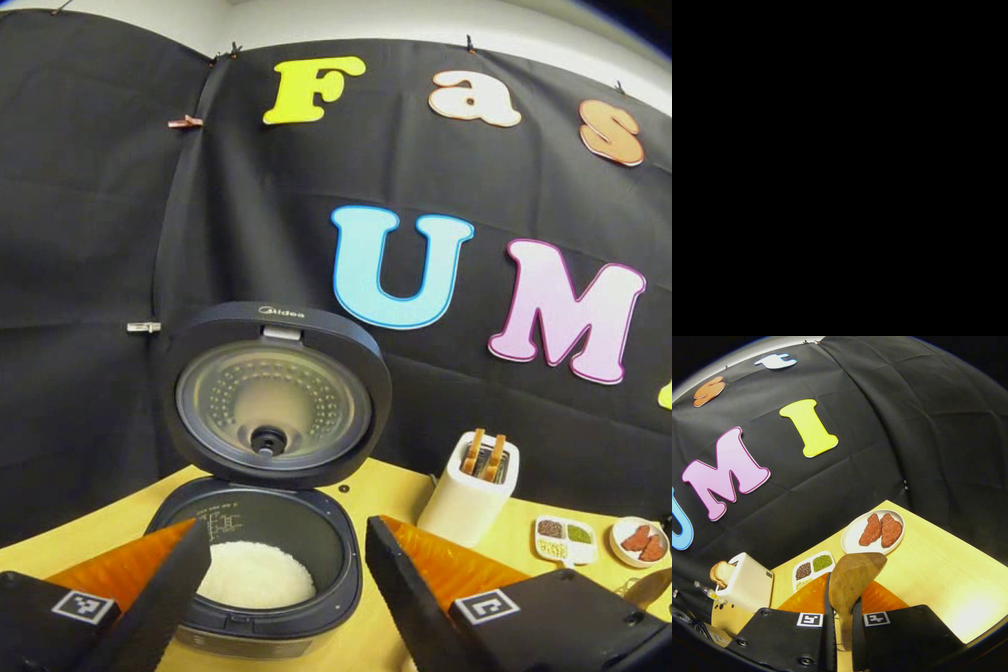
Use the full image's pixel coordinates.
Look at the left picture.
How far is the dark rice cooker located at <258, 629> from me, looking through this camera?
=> 19.0 centimeters
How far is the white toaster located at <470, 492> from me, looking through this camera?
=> 47.8 centimeters
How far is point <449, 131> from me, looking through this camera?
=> 71.5 centimeters
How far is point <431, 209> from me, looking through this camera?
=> 76.2 centimeters
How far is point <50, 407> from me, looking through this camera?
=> 65.4 centimeters
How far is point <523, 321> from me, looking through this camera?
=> 72.2 centimeters
